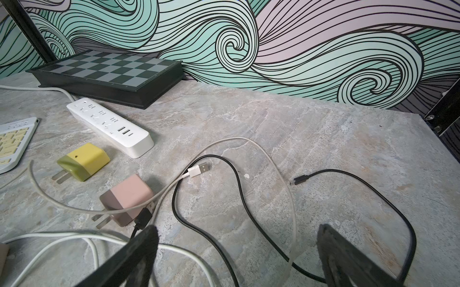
Moving forward 90 mm along where it's aimed, does the hand stay short of the yellow charger @ 80,163?
Options: Yes | No
Yes
lateral offset of the yellow charger @ 80,163 from the gripper fingers?
Options: right by 221 mm | left by 221 mm
left by 221 mm
